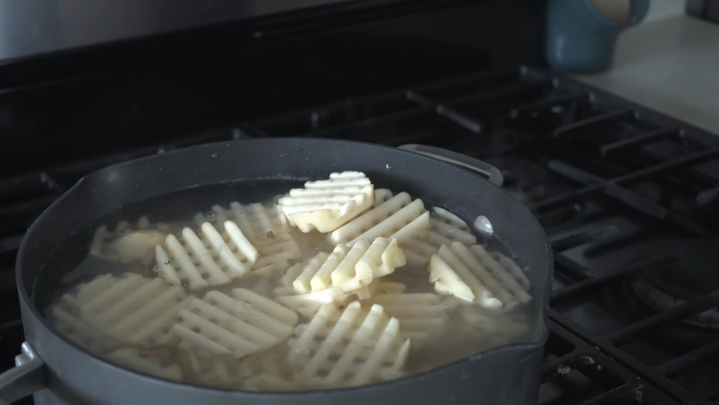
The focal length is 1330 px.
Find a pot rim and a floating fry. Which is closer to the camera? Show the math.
Pot rim: at (267, 394), depth ≈ 53.7 cm
Floating fry: at (205, 256), depth ≈ 71.0 cm
Compare the depths: 53.7 < 71.0
Closer: pot rim
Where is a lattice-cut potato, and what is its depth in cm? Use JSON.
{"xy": [120, 309], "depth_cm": 66.3}
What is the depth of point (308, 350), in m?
0.63
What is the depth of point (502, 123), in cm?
101.4
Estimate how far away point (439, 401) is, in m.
0.56
